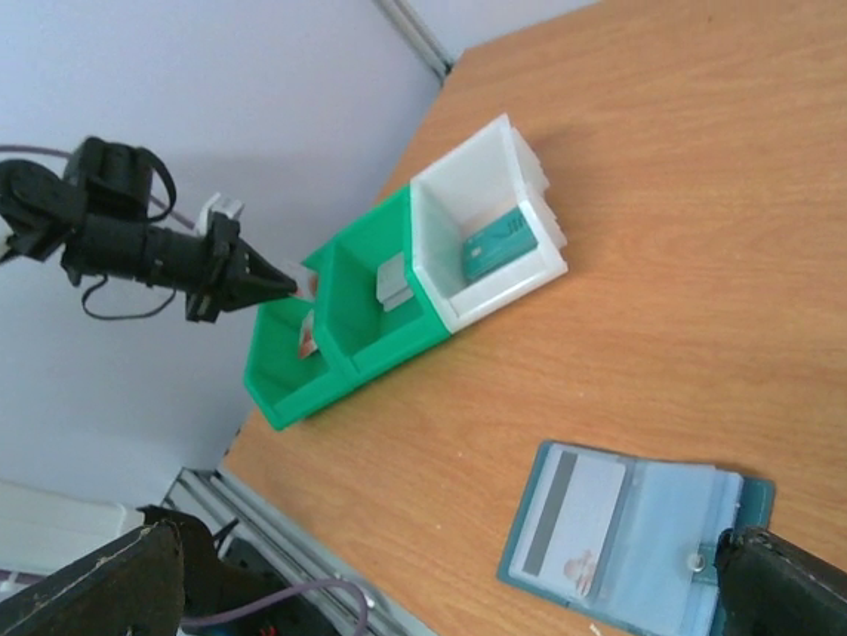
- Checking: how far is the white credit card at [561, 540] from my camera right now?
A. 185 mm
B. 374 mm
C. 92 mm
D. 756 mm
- B. 374 mm
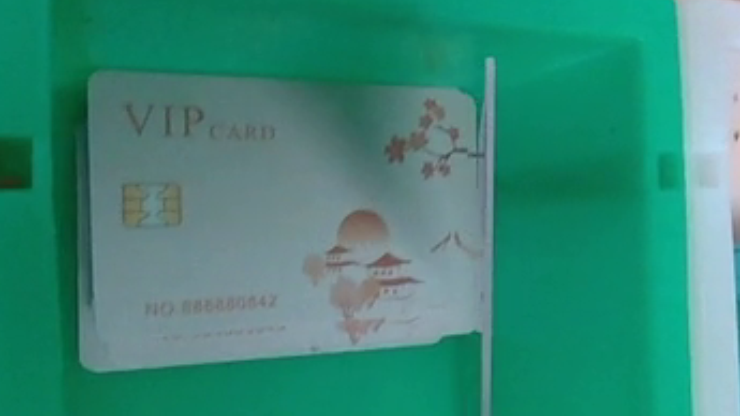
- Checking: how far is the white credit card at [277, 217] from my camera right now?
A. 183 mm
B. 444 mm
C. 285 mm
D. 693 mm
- A. 183 mm
